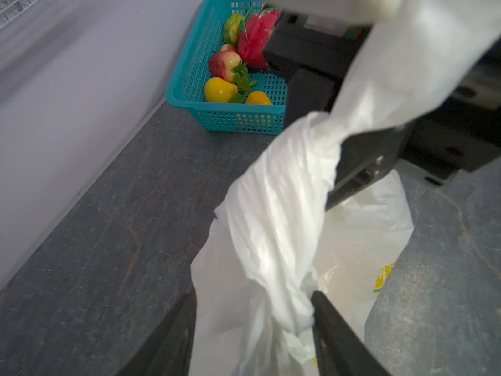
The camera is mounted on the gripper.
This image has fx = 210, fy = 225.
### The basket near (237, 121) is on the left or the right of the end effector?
Pretty sure it's left.

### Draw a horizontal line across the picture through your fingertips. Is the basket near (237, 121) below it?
No.

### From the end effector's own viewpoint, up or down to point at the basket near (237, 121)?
I'd say up.

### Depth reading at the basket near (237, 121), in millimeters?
That's 389 millimeters.

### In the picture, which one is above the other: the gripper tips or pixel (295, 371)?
In the picture, the gripper tips are above pixel (295, 371).

